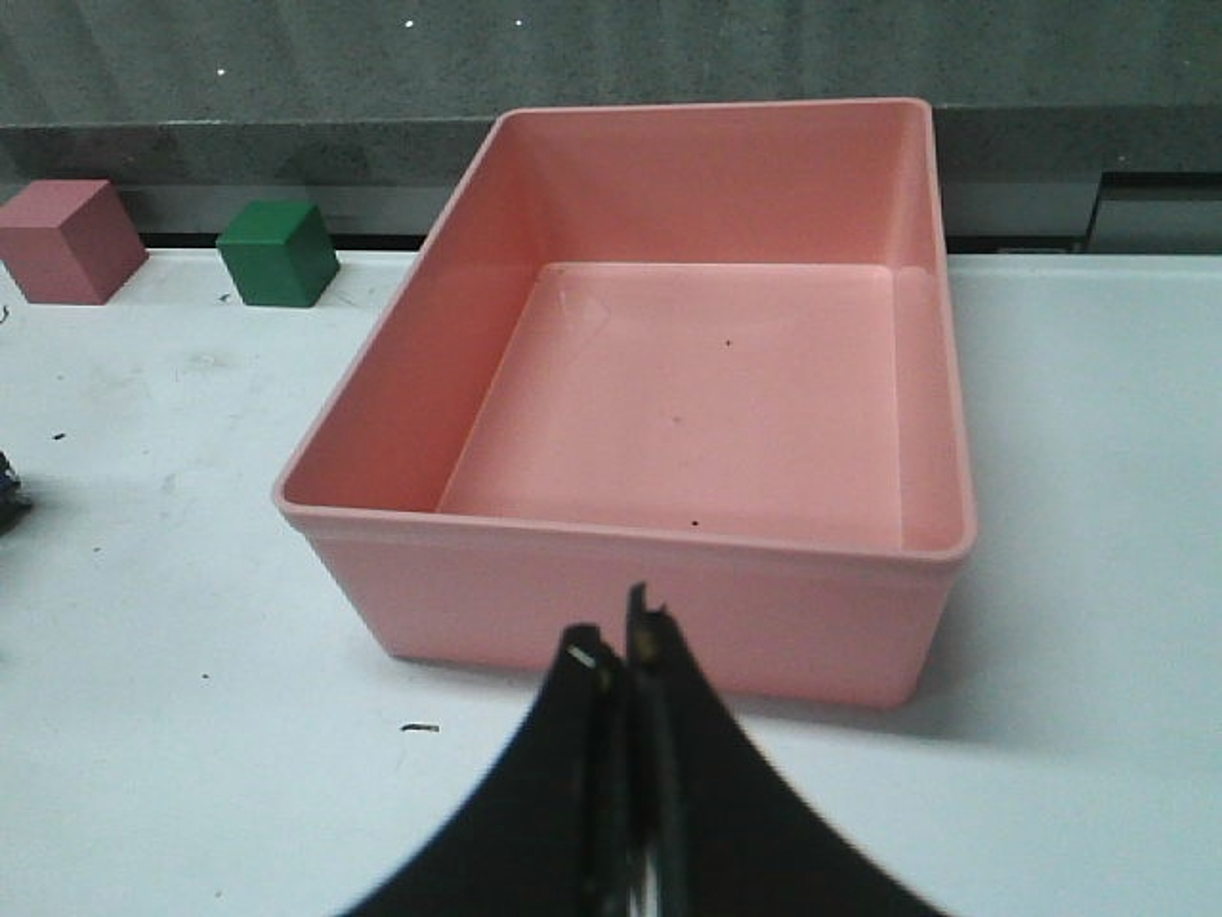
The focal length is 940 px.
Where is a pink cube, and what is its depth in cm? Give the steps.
Pixel: (69, 243)
Edge pixels: (73, 180), (73, 302)
Apparent size = 302 - 180 = 122 px
Physical size: about 8.2 cm
Depth = focal length * physical size / apparent size = 940 * 8.2 / 122 = 63.2 cm
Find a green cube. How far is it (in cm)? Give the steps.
Pixel: (277, 253)
Edge pixels: (254, 201), (305, 306)
Apparent size = sqrt((305 - 254)^2 + (306 - 201)^2) = 117 px
Physical size: about 7.5 cm
Depth = focal length * physical size / apparent size = 940 * 7.5 / 117 = 60.3 cm
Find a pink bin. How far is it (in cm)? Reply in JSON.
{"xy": [659, 362], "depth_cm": 52.5}
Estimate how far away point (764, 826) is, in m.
0.072
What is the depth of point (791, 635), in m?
0.331
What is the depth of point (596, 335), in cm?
54.8
